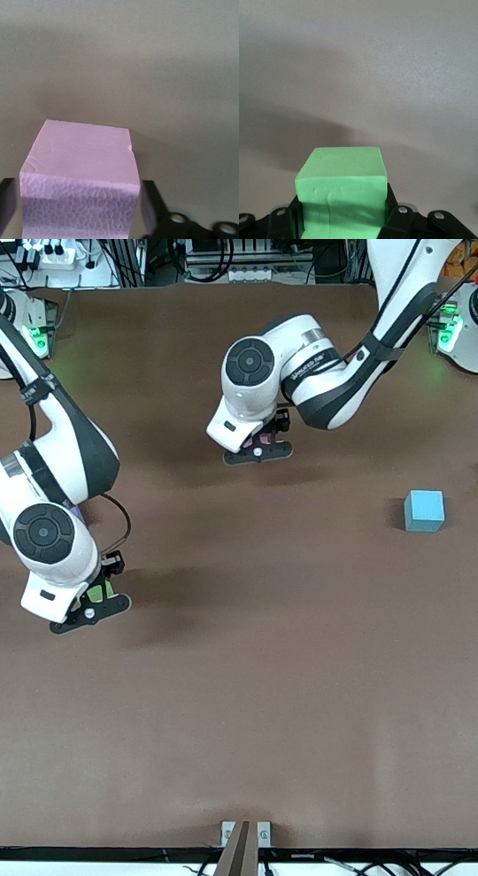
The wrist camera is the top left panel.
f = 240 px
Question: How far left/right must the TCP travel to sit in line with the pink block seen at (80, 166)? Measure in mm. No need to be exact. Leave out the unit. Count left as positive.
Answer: -4

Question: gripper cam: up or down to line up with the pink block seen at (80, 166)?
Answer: up

